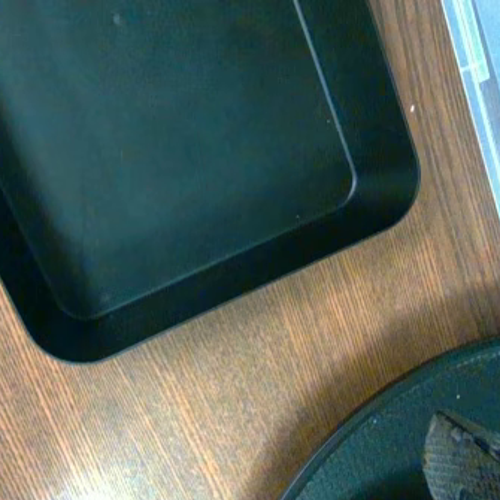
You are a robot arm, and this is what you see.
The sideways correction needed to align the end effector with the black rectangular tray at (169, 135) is 1.3 centimeters to the left.
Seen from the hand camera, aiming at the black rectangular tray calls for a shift up.
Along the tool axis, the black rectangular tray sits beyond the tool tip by 17.1 centimeters.
